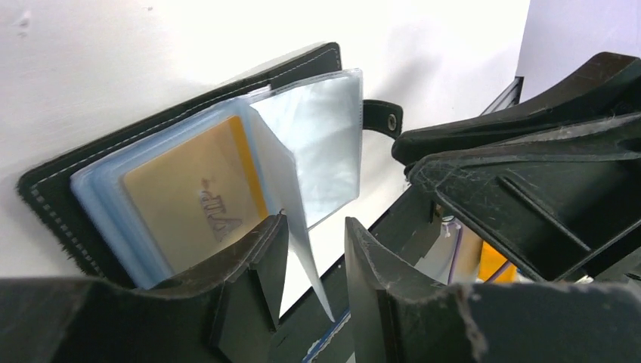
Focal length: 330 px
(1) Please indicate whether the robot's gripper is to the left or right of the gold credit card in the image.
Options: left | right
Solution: right
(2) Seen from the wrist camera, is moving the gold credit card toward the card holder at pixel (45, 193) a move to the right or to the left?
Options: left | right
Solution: left
